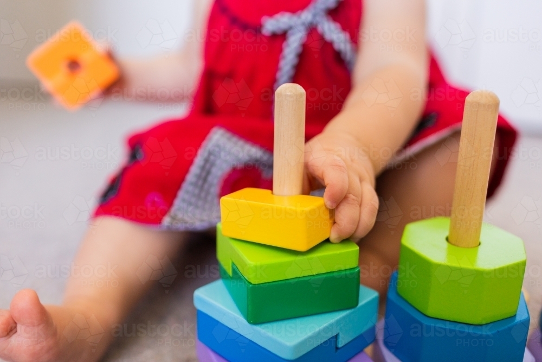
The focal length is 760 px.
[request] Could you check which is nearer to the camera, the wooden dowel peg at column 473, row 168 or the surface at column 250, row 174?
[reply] The wooden dowel peg at column 473, row 168.
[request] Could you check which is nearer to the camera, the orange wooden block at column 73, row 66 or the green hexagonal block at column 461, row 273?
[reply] The green hexagonal block.
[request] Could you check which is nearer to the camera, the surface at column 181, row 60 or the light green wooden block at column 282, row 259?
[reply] The light green wooden block at column 282, row 259.
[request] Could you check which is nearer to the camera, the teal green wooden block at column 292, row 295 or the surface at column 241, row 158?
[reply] The teal green wooden block at column 292, row 295.
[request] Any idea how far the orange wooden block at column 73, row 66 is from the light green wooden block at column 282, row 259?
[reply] Roughly 25.9 cm.
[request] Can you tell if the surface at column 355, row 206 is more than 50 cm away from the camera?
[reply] No.
